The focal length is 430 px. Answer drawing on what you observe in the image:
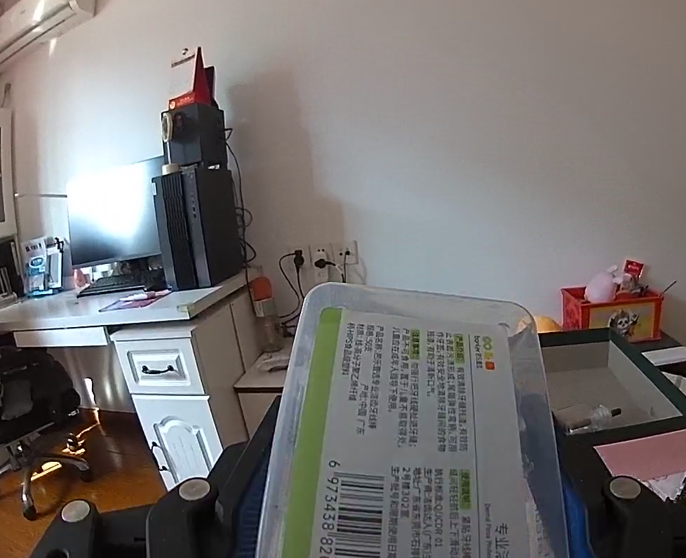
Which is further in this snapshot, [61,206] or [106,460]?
[61,206]

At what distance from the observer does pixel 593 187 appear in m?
1.32

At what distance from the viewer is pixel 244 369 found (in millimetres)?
1360

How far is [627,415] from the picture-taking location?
0.36m

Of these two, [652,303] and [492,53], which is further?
[492,53]

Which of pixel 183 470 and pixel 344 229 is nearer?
pixel 183 470

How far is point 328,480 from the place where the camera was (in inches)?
2.88

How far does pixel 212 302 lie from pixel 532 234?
1.07m

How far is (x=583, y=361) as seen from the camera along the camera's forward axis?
47.6 centimetres

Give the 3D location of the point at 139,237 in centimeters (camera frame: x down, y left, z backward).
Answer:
(-15.6, 77.1, -149.4)

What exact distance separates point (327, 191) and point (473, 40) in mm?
756

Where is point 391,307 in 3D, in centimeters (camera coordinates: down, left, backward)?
(0.7, -1.1, -10.3)

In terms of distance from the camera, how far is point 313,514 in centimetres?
6.8

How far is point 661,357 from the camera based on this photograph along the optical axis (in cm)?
105.7

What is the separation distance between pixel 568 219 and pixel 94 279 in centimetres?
194.8

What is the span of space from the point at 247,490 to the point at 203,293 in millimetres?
1218

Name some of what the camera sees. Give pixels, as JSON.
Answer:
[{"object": "clear plastic floss-pick box", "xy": [416, 483]}]

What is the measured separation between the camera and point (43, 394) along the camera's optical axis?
4.456ft
